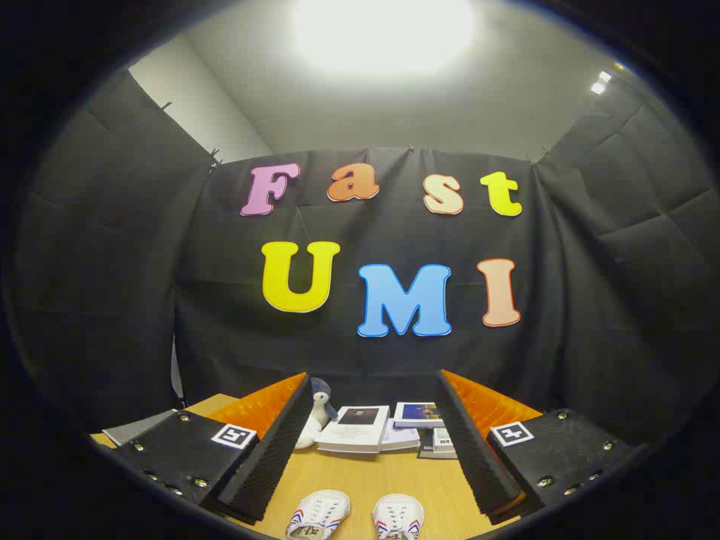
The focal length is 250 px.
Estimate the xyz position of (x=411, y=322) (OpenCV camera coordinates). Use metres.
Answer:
(0.188, 0.220, 0.873)

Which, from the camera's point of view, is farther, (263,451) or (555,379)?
(555,379)

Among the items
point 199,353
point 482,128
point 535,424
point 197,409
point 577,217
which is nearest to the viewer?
point 535,424

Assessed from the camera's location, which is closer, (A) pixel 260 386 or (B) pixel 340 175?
(A) pixel 260 386

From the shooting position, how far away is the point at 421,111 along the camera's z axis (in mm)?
1873

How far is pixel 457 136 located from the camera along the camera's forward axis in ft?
6.831

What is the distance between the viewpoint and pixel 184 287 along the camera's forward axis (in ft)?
3.186

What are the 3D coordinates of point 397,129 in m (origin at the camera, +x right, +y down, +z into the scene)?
(0.365, -1.683, 2.148)

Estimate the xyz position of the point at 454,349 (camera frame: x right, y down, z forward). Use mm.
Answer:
(347, 339, 823)

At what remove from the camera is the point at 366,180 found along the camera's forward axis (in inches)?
41.59

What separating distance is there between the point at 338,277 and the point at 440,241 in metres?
0.433

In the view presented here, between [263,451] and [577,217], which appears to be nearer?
[263,451]

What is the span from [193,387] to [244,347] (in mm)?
433

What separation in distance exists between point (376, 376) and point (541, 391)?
0.673m

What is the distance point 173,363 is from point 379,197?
1346 mm

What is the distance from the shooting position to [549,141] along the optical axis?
1.694 m

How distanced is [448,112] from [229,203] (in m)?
2.160

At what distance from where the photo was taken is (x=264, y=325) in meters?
0.908

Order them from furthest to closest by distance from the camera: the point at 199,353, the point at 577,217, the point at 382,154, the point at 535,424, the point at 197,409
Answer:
the point at 382,154 → the point at 199,353 → the point at 577,217 → the point at 197,409 → the point at 535,424

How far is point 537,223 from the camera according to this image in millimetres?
876

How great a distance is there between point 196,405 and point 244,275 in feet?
2.156

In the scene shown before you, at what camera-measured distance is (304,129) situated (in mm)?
2265

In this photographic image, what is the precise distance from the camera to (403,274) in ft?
3.021
